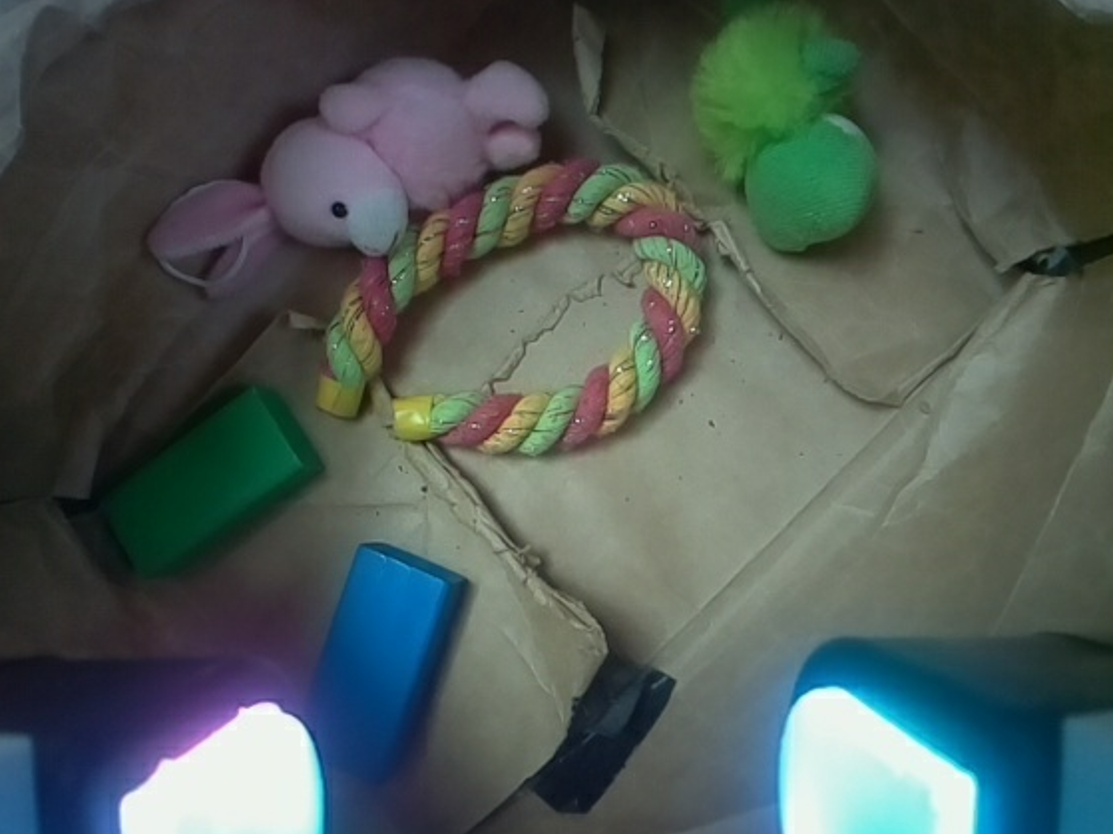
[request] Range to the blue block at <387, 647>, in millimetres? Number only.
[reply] 208
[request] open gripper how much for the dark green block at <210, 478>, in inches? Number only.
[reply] 1.4
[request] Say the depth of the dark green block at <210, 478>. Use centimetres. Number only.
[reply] 21.3
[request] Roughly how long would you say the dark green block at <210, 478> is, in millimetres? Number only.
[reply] 71
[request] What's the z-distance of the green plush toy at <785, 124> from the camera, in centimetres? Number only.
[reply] 18.2
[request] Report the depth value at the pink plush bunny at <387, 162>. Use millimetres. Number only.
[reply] 194
